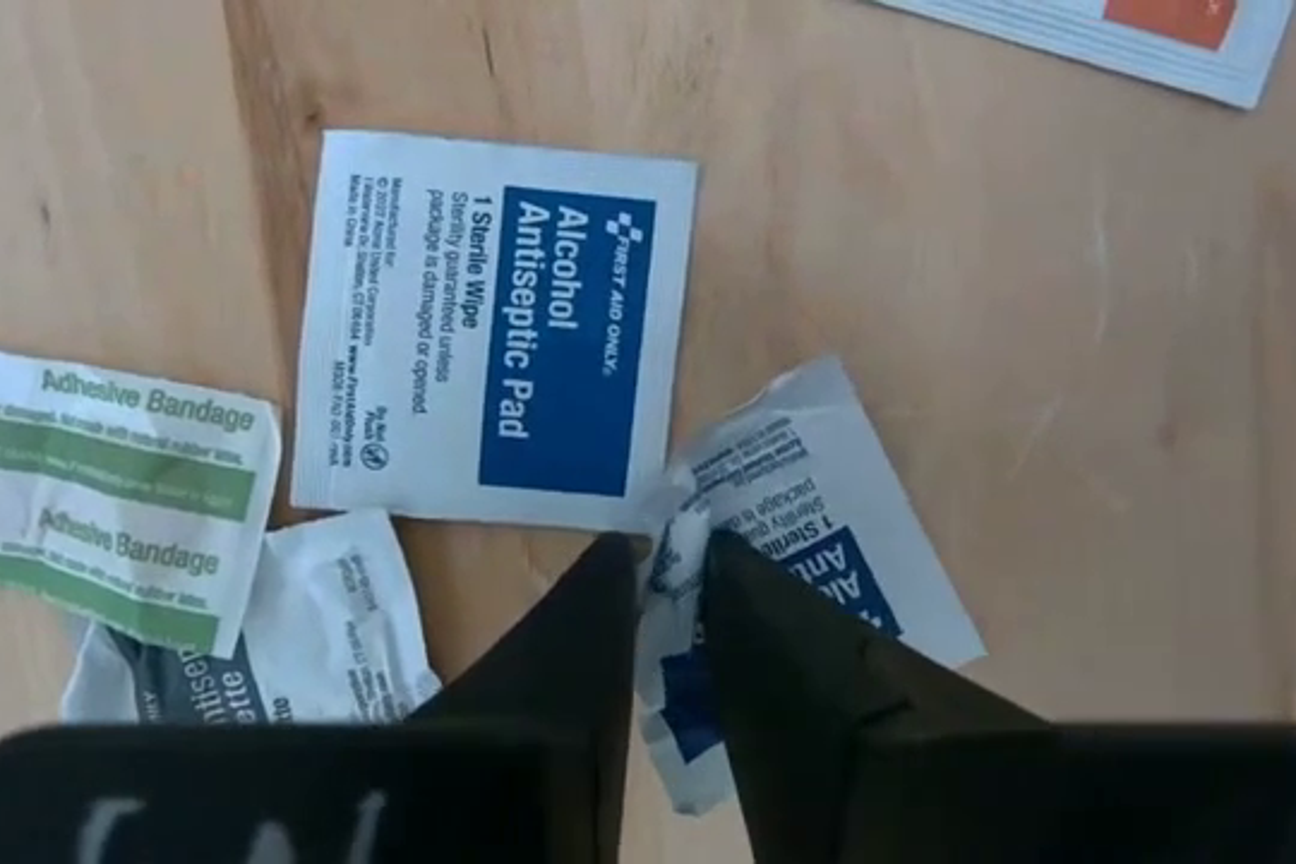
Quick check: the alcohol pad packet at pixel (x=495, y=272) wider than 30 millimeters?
Yes
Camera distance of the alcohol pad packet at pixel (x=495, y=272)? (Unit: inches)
4.0 inches
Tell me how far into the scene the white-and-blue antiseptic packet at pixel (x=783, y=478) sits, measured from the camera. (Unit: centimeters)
10.5 centimeters
